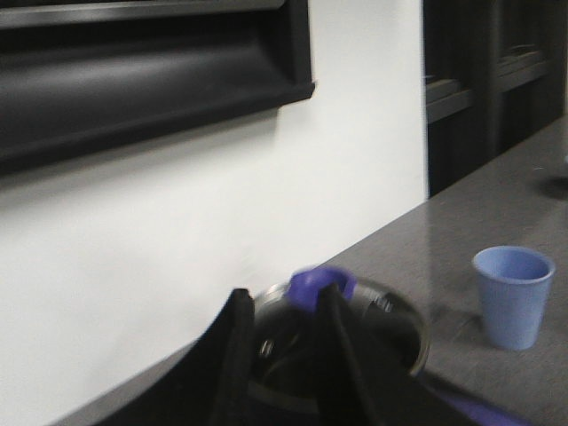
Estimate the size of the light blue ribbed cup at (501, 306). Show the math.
Actual size ≈ 12.2 cm
Edge pixels: (492, 342), (519, 246)
Apparent size = √((519 - 492)² + (342 - 246)²) = 100 px
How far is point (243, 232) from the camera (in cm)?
63.0
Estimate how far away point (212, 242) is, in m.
0.595
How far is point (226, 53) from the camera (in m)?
0.529
